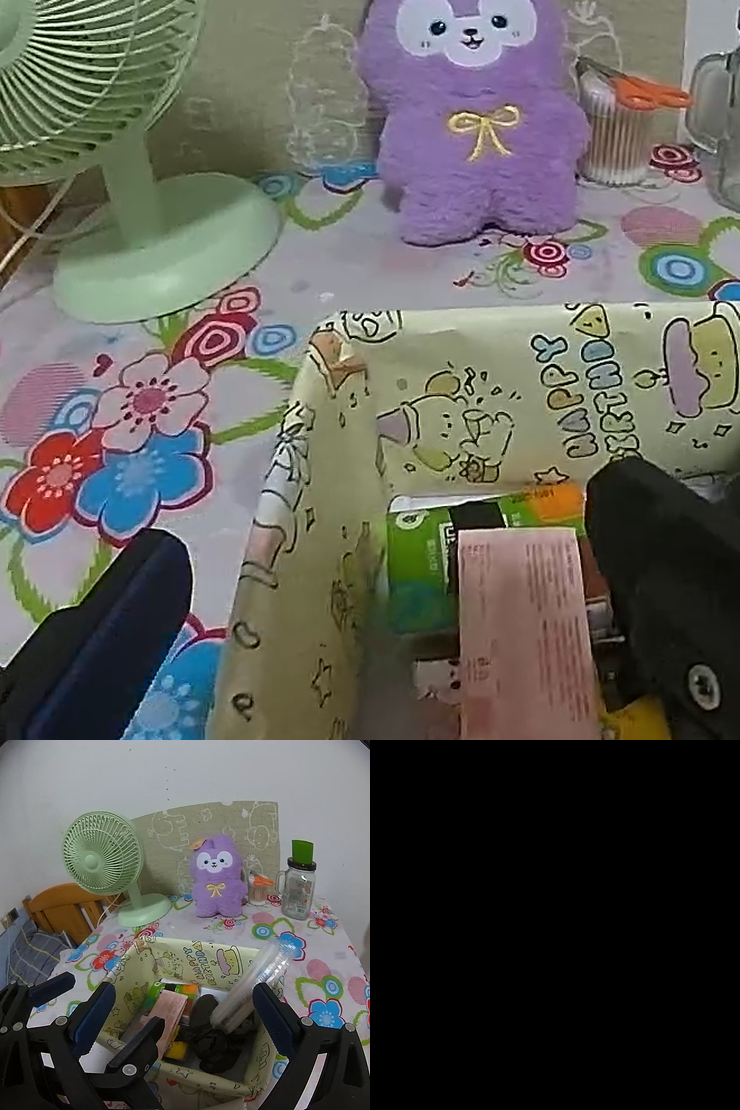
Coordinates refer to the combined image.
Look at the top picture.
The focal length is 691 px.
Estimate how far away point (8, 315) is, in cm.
40.7
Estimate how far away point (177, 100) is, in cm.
49.2
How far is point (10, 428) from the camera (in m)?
0.322
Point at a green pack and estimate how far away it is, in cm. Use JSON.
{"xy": [426, 552], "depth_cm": 22.5}
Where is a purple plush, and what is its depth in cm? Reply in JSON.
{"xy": [472, 94], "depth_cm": 40.0}
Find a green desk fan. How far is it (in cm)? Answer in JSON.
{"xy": [40, 28], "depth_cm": 24.5}
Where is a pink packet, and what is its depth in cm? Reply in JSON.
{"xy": [528, 649], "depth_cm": 18.6}
